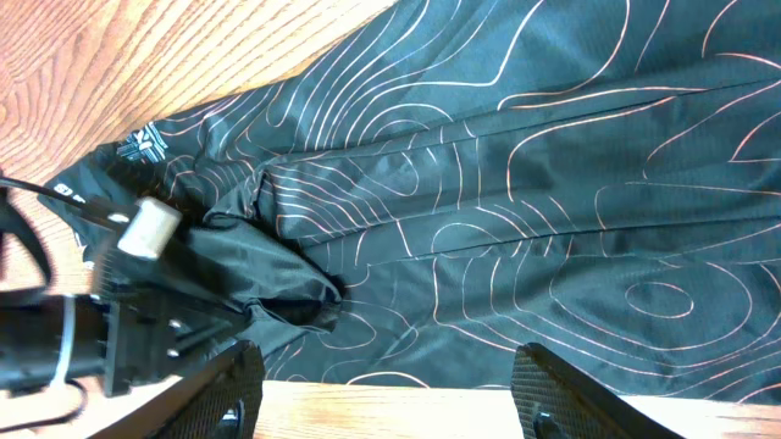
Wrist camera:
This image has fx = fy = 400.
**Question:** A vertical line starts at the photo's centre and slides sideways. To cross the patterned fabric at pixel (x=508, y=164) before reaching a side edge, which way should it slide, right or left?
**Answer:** Right

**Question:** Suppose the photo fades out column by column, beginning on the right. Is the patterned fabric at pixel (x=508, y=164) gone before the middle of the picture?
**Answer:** Yes

